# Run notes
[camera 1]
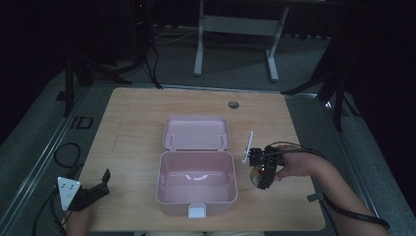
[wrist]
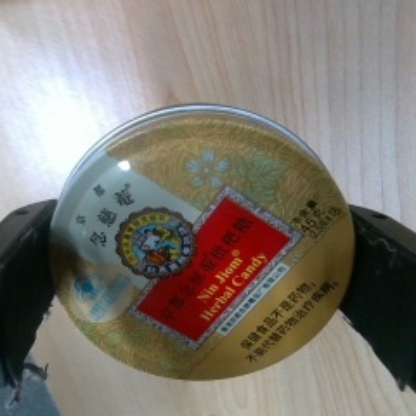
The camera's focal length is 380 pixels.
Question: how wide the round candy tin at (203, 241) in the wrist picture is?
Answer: About 0.066 metres.

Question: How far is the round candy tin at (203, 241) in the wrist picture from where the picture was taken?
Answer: Somewhere near 0.080 metres.

